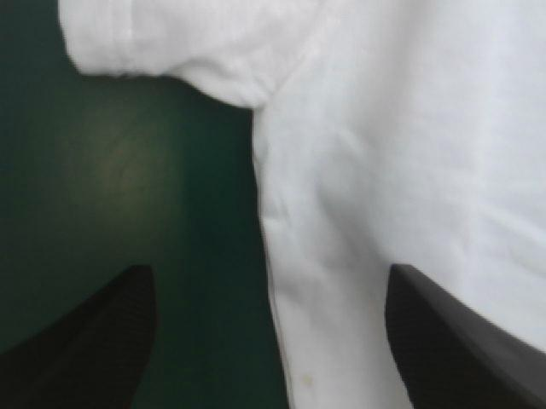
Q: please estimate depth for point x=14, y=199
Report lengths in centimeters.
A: About 15.9 cm.
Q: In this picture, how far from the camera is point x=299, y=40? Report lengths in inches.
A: About 5.5 in.
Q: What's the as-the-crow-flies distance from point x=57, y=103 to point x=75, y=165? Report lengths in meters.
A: About 0.022 m.
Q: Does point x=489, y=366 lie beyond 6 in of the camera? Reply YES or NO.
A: NO.
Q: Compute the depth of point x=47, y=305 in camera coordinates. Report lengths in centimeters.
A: About 17.0 cm.
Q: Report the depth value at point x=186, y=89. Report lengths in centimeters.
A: About 14.5 cm.
